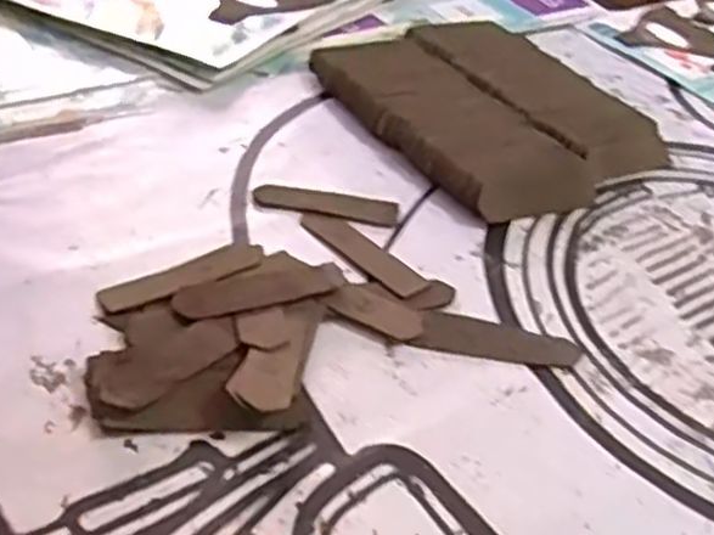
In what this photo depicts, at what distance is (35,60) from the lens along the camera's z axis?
656 mm

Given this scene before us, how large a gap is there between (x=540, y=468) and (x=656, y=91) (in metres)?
0.46

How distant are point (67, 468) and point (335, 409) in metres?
0.14

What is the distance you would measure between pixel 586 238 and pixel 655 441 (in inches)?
6.74

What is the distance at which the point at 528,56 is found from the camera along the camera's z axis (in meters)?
0.70

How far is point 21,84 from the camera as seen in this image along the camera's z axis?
24.69 inches

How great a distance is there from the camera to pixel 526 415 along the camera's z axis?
0.44m

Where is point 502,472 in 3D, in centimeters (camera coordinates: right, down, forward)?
(7.3, 10.2, 41.0)

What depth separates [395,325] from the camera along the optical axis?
18.75 inches

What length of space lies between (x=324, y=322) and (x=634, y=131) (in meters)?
0.33

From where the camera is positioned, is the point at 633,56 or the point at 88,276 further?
the point at 633,56

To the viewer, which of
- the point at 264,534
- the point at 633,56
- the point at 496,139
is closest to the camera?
the point at 264,534

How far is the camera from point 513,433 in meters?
0.43

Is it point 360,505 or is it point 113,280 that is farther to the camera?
point 113,280

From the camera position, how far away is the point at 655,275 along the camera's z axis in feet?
1.79

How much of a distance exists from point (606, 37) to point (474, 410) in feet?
1.75

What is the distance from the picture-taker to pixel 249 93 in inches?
26.06

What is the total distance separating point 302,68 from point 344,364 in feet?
1.13

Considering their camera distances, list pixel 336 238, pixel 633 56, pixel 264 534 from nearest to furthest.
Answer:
pixel 264 534 < pixel 336 238 < pixel 633 56

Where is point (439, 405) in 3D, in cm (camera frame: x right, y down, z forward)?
(4.4, 7.4, 43.9)

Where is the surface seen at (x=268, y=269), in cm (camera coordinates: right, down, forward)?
(-5.4, 0.1, 49.4)

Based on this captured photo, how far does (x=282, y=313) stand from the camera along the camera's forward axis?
461 mm

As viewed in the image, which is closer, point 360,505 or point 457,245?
point 360,505
